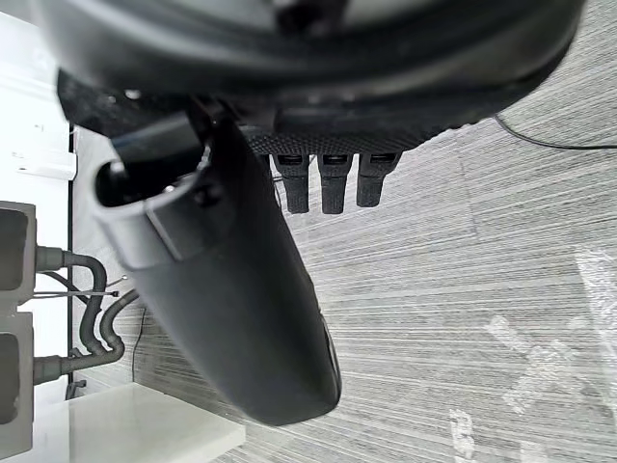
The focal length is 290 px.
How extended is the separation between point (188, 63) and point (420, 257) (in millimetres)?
654

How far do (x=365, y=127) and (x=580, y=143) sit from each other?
0.603 m

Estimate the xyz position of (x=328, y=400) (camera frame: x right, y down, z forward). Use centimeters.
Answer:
(0.4, 4.2, 7.5)

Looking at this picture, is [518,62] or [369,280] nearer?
[518,62]

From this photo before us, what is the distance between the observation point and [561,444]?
47.9cm

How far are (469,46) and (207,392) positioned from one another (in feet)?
4.579

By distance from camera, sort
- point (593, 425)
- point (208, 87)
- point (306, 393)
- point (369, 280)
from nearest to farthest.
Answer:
point (208, 87) → point (306, 393) → point (593, 425) → point (369, 280)

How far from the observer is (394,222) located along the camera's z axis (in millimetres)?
680

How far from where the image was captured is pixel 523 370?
519mm

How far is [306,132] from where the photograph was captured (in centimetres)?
6.7

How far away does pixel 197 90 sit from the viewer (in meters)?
0.044

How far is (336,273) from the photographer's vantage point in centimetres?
78.7

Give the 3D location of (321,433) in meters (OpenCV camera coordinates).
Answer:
(0.021, 0.547, 0.810)

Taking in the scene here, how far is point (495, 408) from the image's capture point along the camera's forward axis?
546 mm

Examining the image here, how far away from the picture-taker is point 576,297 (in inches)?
18.56

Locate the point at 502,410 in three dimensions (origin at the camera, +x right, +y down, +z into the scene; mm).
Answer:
(351, 322, 538)

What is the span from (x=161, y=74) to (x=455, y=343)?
26.71 inches

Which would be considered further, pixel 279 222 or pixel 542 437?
pixel 542 437

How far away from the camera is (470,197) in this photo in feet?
1.889

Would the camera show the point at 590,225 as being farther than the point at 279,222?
Yes

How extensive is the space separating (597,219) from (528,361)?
0.265 m

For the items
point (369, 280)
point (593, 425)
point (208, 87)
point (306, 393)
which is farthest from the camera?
point (369, 280)

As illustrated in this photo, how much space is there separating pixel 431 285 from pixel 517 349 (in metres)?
0.183
